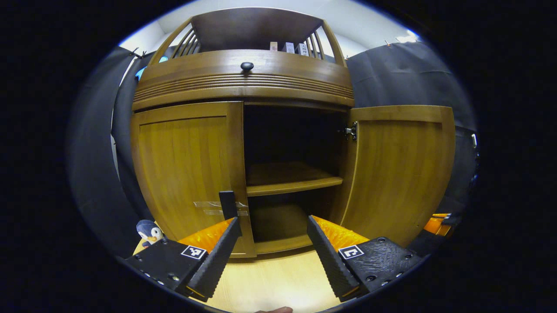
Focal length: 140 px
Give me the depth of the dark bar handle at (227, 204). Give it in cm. 26.4
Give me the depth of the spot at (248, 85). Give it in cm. 23.4
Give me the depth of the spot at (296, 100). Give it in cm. 26.8
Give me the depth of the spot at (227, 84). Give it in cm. 22.3
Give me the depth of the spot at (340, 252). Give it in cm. 6.5
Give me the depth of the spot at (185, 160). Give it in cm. 23.5
